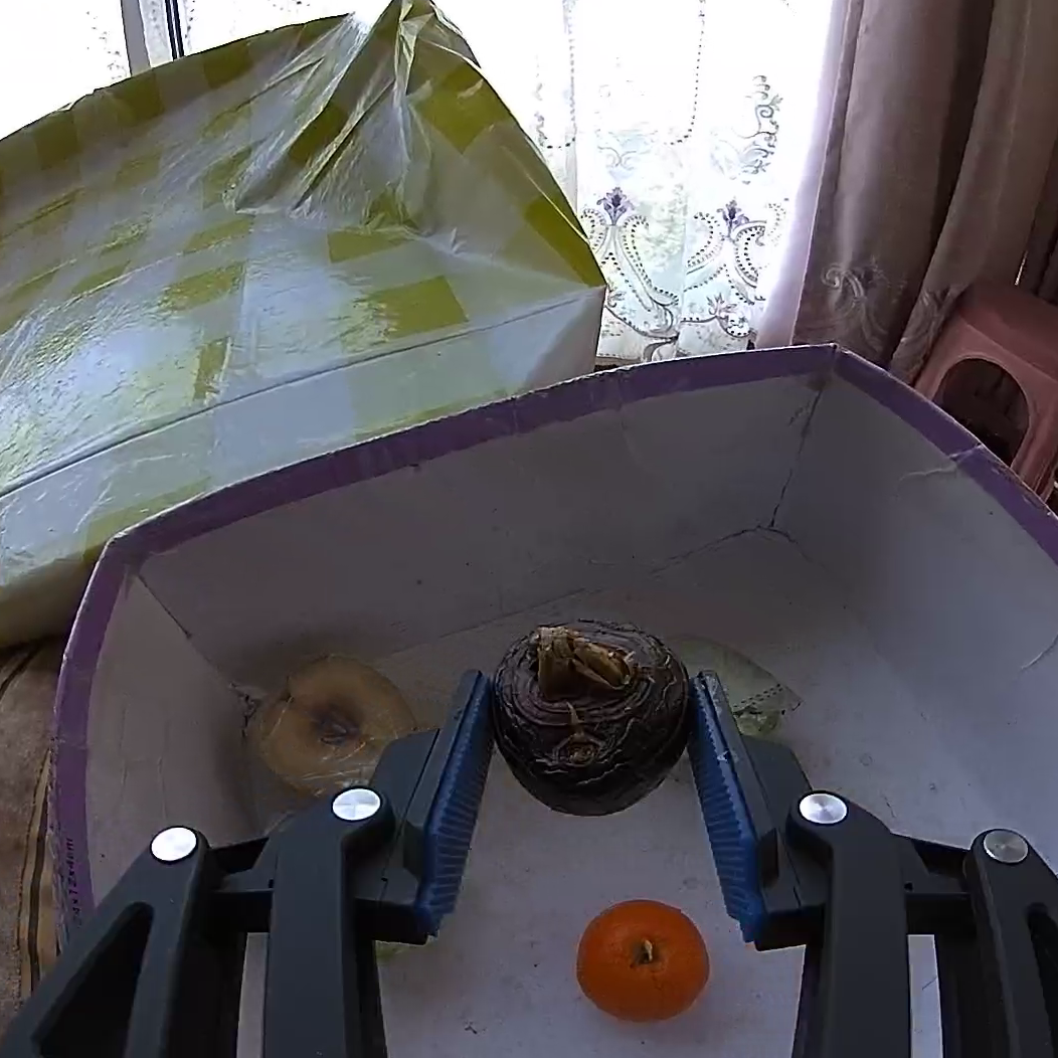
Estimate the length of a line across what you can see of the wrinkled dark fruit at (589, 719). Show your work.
True size ≈ 3.7 cm
Edge pixels: (587, 815), (592, 621)
Size in pixels = √((592 − 587)² + (815 − 621)²) = 194 px
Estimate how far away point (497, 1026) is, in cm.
16.9
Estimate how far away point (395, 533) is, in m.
0.222
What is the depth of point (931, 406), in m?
0.218
